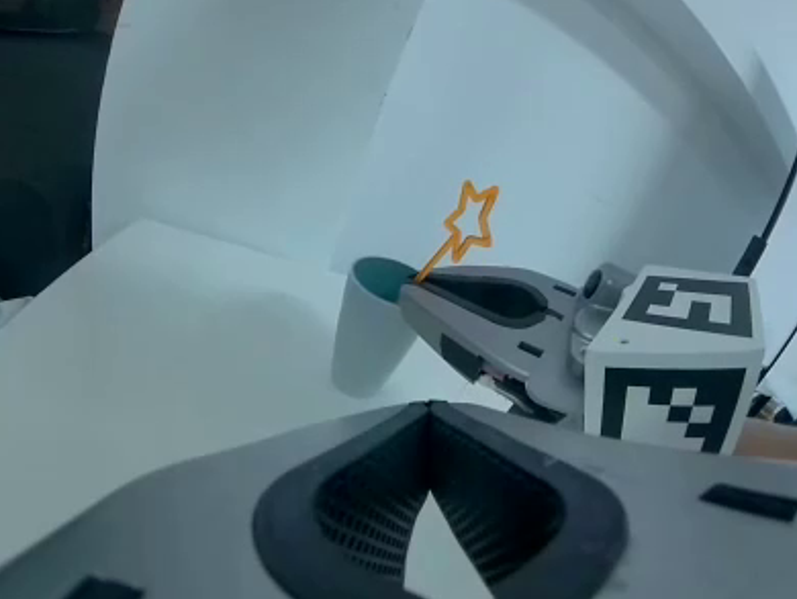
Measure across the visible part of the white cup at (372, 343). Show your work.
Actual span ≈ 13.4 cm
Opposite edges: (364, 396), (387, 257)
Span in the image = √((387 - 364)² + (396 - 257)²) = 141 px
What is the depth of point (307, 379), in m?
0.275
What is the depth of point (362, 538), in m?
0.064
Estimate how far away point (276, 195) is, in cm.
39.7
